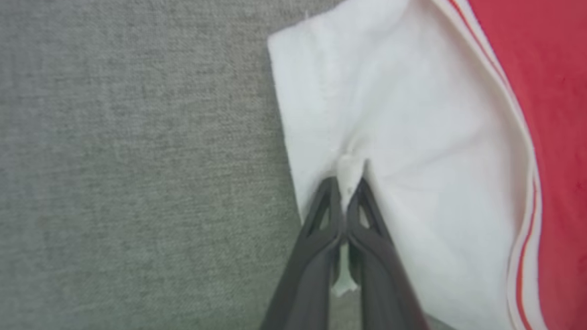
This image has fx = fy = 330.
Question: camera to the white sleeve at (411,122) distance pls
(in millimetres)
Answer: Around 109 millimeters.

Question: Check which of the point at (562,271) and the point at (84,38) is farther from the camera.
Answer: The point at (562,271) is farther.

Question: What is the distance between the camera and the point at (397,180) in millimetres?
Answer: 109 millimeters, roughly.

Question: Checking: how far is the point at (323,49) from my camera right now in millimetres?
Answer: Maybe 99 millimeters.

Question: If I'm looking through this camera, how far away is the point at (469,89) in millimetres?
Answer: 110 millimeters.

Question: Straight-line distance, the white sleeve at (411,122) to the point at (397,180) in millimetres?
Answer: 21 millimeters

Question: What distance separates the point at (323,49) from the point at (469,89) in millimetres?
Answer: I'd say 55 millimeters.

